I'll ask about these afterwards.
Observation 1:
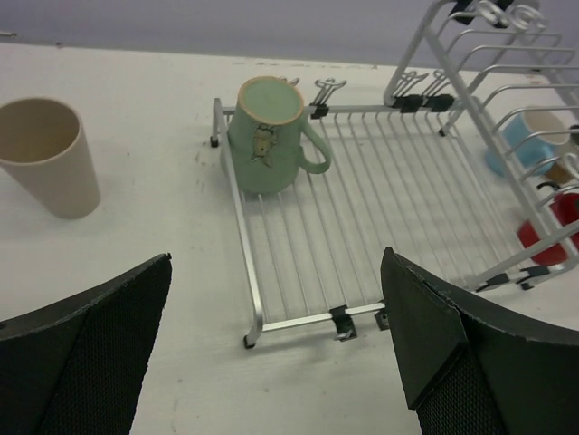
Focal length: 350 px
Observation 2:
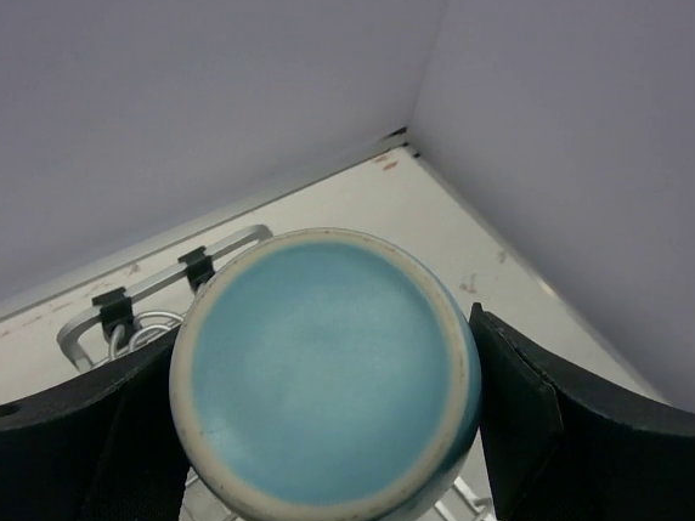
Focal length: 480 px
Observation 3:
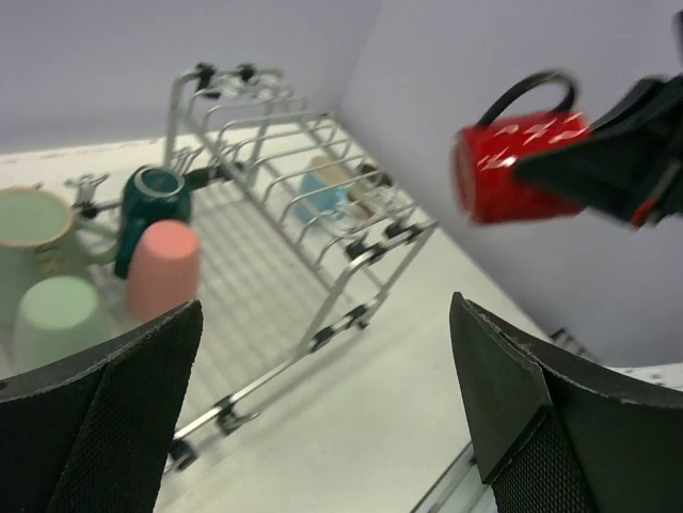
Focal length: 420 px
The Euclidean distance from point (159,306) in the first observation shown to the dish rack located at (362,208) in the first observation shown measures 42.8 centimetres.
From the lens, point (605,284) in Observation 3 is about 75.5 centimetres away.
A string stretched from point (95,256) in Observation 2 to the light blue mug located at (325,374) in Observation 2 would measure 57.8 centimetres.
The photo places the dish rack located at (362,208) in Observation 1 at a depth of 52.8 centimetres.
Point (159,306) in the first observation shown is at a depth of 13.1 centimetres.
